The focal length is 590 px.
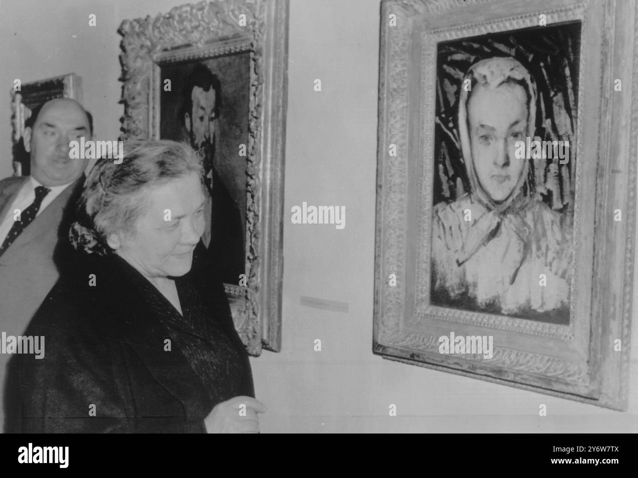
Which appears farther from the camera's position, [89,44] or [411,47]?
[89,44]

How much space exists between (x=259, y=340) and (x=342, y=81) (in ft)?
2.12

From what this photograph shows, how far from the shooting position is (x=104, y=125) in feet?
5.05

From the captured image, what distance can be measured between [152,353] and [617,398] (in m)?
1.01

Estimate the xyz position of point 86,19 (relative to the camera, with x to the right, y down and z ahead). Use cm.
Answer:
(-61, -58, 154)

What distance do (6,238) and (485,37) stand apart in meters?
1.28

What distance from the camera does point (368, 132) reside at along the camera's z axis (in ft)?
4.34

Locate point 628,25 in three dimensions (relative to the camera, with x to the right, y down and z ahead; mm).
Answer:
(560, -386, 1066)

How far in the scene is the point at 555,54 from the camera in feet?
3.73

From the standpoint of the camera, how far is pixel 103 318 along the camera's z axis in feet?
4.67

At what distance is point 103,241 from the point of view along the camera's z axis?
144cm

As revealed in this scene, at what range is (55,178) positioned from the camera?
153 centimetres

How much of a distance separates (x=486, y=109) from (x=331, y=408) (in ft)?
2.48

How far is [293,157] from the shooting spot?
139 cm

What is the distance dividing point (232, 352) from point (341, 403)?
0.30 m

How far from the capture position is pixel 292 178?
139 centimetres

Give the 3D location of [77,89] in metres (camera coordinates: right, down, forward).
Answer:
(-0.63, -0.39, 1.54)

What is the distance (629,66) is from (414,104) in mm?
413

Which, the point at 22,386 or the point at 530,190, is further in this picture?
the point at 22,386

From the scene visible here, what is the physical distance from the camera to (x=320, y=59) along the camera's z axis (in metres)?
1.35
